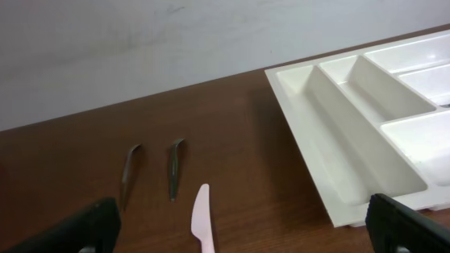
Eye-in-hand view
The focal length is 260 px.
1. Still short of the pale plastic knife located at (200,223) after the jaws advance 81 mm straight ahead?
Yes.
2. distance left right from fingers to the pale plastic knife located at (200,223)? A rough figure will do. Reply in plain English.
The lateral move that lines the hand up with the pale plastic knife located at (200,223) is 5 cm to the left.
